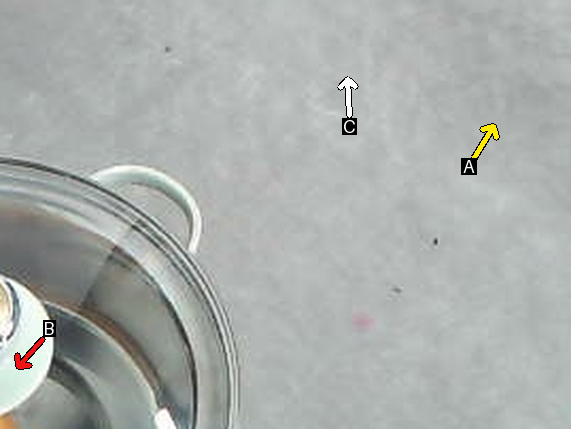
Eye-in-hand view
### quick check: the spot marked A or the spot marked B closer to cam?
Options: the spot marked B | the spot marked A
the spot marked B

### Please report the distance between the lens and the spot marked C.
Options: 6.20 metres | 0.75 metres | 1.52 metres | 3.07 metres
0.75 metres

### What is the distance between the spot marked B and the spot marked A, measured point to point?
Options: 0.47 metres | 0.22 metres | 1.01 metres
0.47 metres

